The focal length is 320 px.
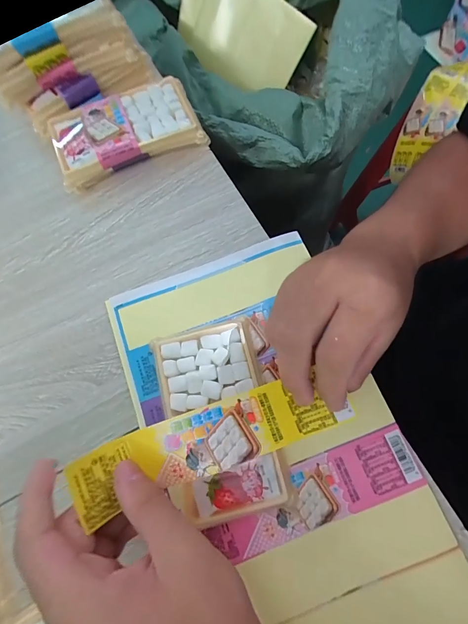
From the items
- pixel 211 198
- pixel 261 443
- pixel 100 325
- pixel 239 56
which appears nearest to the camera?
pixel 261 443

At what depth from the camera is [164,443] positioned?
0.608 ft

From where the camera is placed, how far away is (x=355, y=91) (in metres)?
0.377

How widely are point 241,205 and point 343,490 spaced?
24.3 cm

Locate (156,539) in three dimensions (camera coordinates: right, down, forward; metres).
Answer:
(-0.037, 0.108, 0.151)

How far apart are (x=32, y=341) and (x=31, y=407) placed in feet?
0.175

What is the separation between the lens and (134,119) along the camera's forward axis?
29.6 centimetres

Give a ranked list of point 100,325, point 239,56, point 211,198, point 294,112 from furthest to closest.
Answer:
point 239,56, point 294,112, point 211,198, point 100,325

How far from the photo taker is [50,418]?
0.797ft

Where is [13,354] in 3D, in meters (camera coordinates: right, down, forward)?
(-0.180, 0.035, 0.260)

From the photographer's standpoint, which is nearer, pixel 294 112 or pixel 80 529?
pixel 80 529

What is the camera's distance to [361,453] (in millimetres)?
224

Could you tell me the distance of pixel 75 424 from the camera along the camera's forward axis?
0.241 metres

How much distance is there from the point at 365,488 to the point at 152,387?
0.169 meters

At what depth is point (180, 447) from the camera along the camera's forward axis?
0.606ft

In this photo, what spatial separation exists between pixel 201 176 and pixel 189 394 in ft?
0.671

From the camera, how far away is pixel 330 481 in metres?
0.222

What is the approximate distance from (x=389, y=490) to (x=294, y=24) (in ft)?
2.431

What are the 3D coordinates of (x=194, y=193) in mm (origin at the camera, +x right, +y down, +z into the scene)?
(-37, -112, 299)

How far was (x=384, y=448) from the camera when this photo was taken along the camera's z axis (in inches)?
8.84

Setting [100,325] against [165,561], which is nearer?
[165,561]

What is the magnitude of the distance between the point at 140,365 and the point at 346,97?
15.09 inches

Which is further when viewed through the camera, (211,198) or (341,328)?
(211,198)
